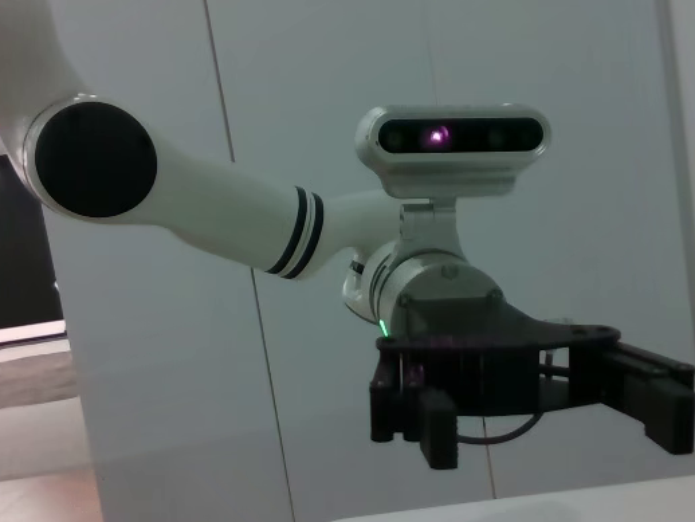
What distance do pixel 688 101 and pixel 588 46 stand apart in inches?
7.42

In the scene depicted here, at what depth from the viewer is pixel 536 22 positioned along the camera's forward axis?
138.3 cm

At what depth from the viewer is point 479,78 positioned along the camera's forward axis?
1.412 metres

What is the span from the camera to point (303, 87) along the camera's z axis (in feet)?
4.836

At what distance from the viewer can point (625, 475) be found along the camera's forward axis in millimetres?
1427

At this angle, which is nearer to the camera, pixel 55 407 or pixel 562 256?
pixel 562 256

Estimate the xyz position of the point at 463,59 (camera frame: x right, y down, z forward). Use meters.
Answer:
(0.201, -0.349, 1.415)

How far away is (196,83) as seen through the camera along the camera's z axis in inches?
59.34

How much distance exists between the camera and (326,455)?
1543 mm

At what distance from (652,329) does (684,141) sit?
1.053ft

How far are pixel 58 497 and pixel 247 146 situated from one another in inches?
86.48

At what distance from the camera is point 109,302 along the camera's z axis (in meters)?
1.573

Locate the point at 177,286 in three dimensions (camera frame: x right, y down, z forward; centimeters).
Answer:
(-32.1, 4.9, 155.0)

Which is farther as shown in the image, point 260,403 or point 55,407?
point 55,407

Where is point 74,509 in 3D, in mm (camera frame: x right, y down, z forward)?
(-989, 902, 2991)

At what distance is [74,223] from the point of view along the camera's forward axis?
1568 mm

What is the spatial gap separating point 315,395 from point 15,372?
3313 mm

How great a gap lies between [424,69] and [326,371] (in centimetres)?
57.8

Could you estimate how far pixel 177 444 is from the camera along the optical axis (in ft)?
5.189

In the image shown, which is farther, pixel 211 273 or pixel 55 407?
pixel 55 407

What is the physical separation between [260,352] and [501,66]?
0.679 metres
